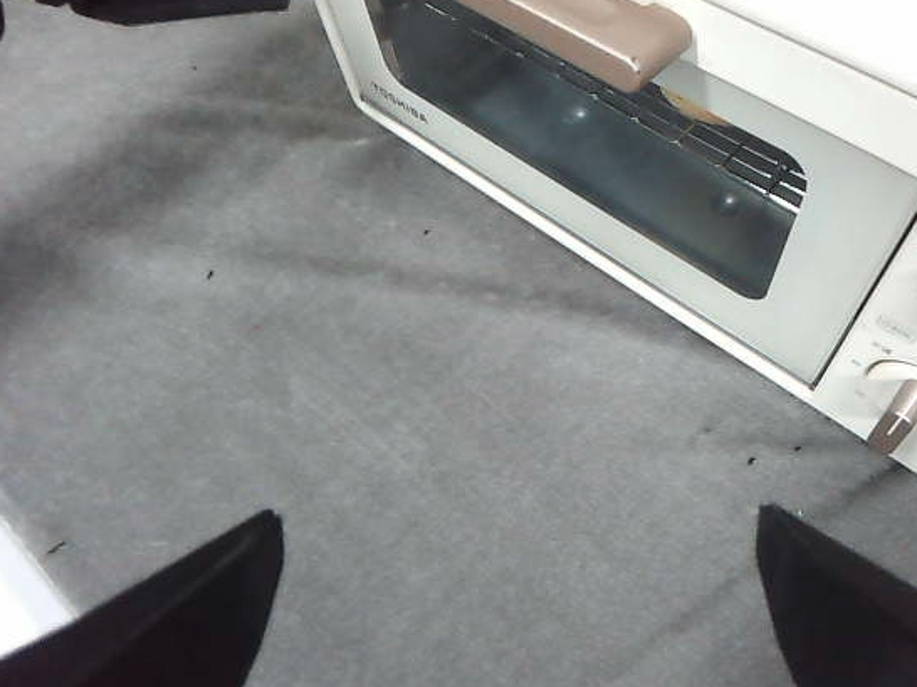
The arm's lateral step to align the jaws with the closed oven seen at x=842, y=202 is 101 millimetres to the right.
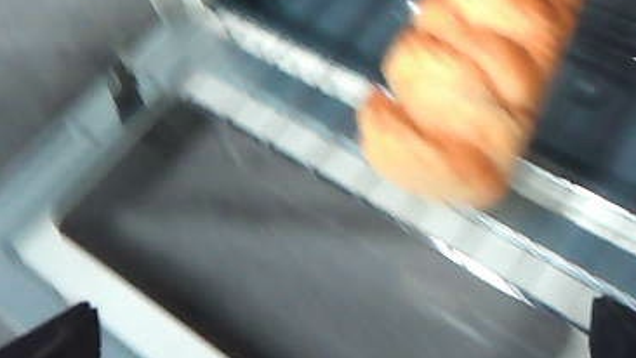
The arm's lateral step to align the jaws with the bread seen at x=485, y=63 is 49 millimetres to the right.
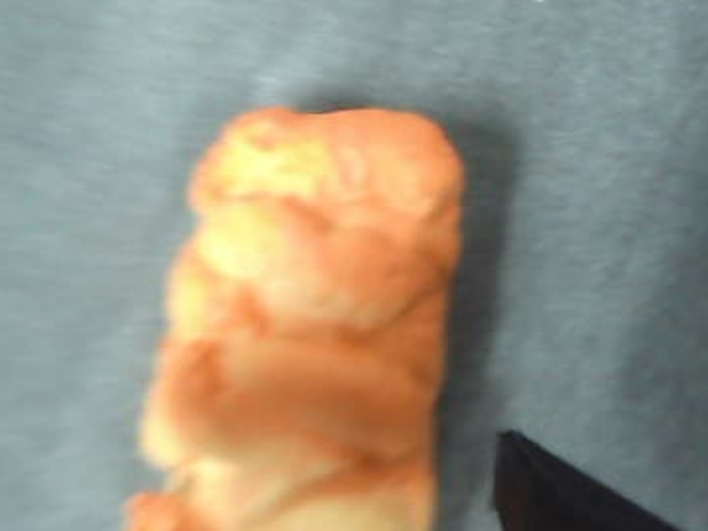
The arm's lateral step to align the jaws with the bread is 12 millimetres to the right.
